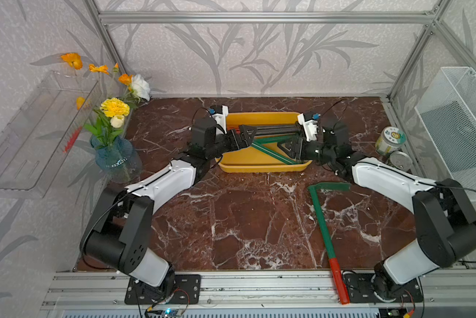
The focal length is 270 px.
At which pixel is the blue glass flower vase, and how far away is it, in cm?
(117, 159), 88.1 cm
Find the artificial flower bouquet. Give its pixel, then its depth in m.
(115, 106), 0.772 m
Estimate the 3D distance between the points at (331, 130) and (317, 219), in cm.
33.5
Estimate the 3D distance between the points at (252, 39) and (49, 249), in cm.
93.4
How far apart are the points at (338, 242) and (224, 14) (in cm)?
84.8
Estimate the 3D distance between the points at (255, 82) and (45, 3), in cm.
77.6
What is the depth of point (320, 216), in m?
0.865
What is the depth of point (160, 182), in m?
0.543
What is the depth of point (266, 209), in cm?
90.3
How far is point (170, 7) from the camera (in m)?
0.959
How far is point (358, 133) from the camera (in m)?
1.104
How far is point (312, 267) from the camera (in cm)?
79.2
